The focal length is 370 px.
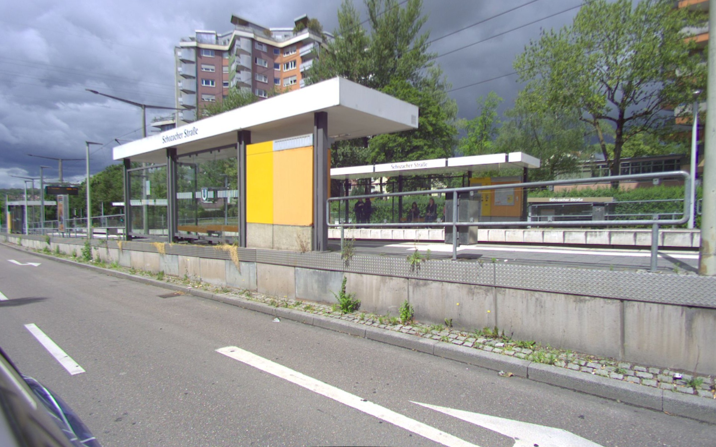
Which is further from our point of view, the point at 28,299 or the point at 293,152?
the point at 28,299

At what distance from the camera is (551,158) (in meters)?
34.7

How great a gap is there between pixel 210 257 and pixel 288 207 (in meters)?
2.94

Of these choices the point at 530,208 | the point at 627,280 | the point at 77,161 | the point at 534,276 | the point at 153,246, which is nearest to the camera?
the point at 627,280

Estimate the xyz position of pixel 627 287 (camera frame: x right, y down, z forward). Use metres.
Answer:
(2.54, 0.59, 3.44)

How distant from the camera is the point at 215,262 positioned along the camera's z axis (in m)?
8.48

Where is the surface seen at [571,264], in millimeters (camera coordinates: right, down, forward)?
(2327, 438, 3961)

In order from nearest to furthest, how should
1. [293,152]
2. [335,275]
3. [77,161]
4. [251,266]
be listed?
[335,275] < [293,152] < [251,266] < [77,161]

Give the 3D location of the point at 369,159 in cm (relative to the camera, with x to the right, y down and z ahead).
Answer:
(161, -595, 3652)

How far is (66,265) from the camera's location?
1507cm

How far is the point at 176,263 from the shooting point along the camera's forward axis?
32.3ft

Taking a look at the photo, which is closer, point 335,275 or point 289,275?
point 335,275

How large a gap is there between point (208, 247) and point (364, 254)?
182 inches

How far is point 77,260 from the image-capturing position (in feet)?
51.2

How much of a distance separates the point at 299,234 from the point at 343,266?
119 cm

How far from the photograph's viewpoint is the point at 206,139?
8.87 meters

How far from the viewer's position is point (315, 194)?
6.34 metres

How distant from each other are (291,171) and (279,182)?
1.36 ft

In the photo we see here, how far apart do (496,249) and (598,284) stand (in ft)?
7.05

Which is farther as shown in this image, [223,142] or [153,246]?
[153,246]

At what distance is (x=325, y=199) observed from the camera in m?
6.22

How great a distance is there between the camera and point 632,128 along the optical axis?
2460cm

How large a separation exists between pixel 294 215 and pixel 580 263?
14.6ft
